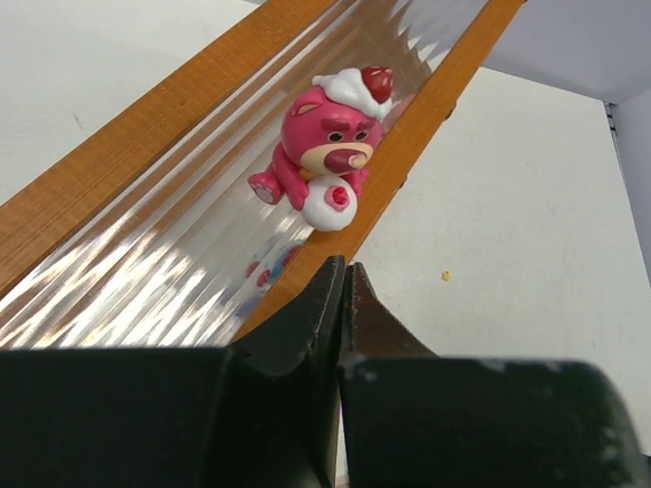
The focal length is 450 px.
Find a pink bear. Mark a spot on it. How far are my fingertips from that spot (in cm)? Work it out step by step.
Where the fingertips would meet: at (345, 270), depth ≈ 14.9 cm
Pink bear: at (331, 127), depth ≈ 15.0 cm
Forward = object depth - fingertip depth = 15.0 - 14.9 = 0.1 cm
Right of the fingertips ≈ -0.5 cm
Down from the fingertips ≈ -4.8 cm
Distance = √(forward² + right² + down²) = √(0.1² + (-0.5)² + (-4.8)²) = 4.8 cm
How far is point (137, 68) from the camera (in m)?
0.47
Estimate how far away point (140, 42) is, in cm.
47.7
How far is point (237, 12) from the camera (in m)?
0.55
